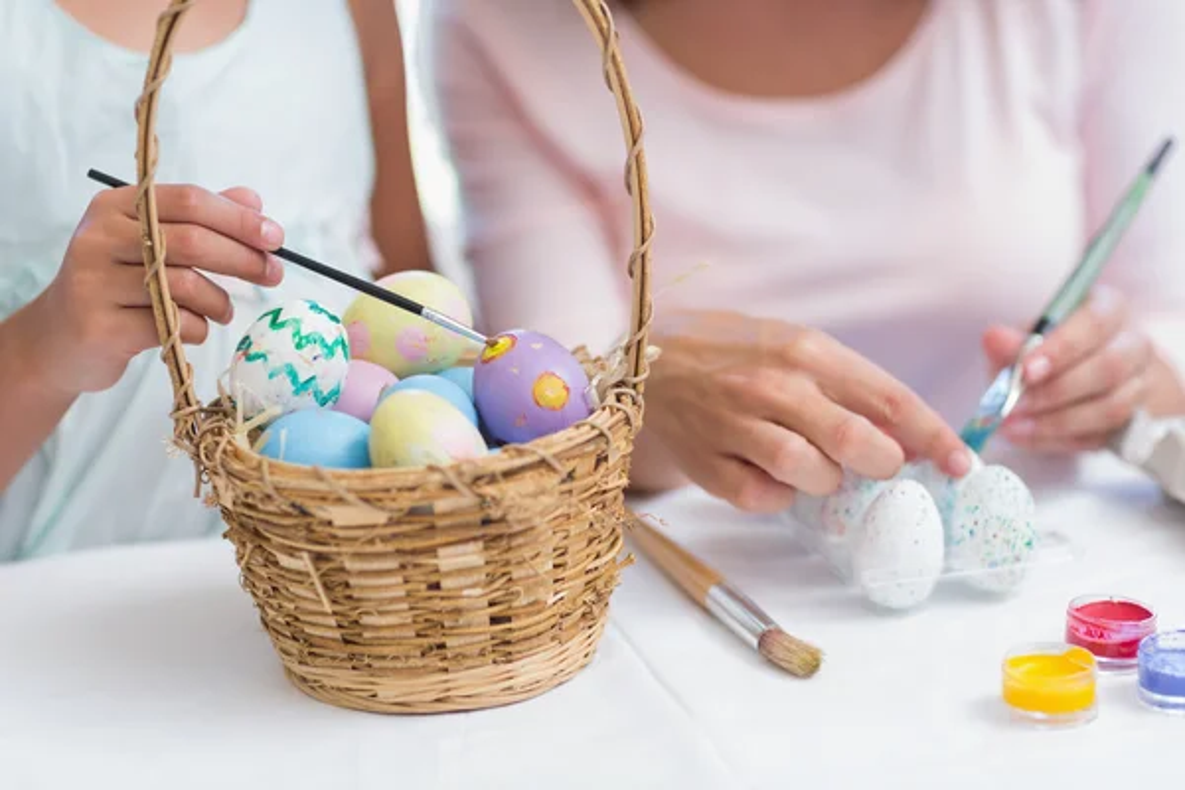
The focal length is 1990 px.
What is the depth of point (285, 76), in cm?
110.7
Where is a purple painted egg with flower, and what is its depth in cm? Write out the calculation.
Pixel: (528, 388)
Edges: (474, 370), (591, 409)
Size in pixels = √((591 - 474)² + (409 - 370)²) = 123 px
Physical size ≈ 5.0 cm
Depth = focal length × physical size / size in pixels = 1990 × 5.0 / 123 = 80.9 cm
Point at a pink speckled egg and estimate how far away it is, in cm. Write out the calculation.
Pixel: (409, 328)
Edges: (350, 334), (473, 316)
Size in pixels = √((473 - 350)² + (334 - 316)²) = 124 px
Physical size ≈ 5.4 cm
Depth = focal length × physical size / size in pixels = 1990 × 5.4 / 124 = 86.7 cm
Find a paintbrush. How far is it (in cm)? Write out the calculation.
Pixel: (344, 281)
Edges: (87, 170), (486, 340)
Size in pixels = √((486 - 87)² + (340 - 170)²) = 434 px
Physical size ≈ 18.1 cm
Depth = focal length × physical size / size in pixels = 1990 × 18.1 / 434 = 83.0 cm
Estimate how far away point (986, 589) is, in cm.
87.0
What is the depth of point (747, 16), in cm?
122.3
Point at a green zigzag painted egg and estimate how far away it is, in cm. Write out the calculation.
Pixel: (291, 360)
Edges: (236, 399), (340, 322)
Size in pixels = √((340 - 236)² + (399 - 322)²) = 129 px
Physical size ≈ 5.3 cm
Depth = focal length × physical size / size in pixels = 1990 × 5.3 / 129 = 81.8 cm
